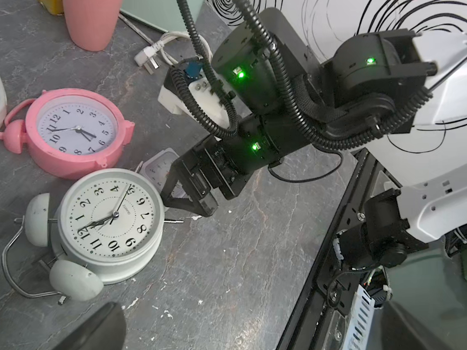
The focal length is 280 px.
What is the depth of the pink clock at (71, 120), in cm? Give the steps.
Physical span ≈ 10.7 cm
Edges: (44, 169), (88, 91)
Span in the image = sqrt((88 - 44)^2 + (169 - 91)^2) = 90 px
Distance = focal length * physical span / span in the image = 280 * 10.7 / 90 = 33.3 cm
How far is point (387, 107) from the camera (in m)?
0.209
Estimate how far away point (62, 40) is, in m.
0.433
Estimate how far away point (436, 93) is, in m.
0.211
